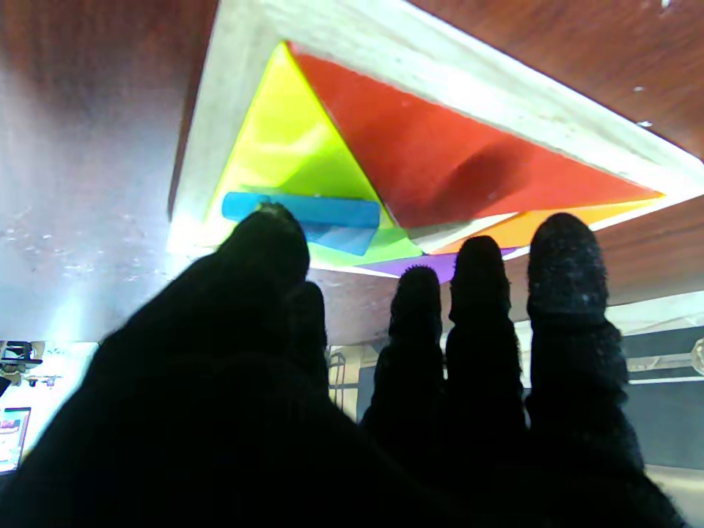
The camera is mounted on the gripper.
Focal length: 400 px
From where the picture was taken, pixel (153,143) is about 11.5 cm away.
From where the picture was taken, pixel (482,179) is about 11.9 cm away.
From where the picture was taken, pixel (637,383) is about 42.9 cm away.
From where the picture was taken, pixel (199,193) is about 13.2 cm away.
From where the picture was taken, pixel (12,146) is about 11.8 cm away.
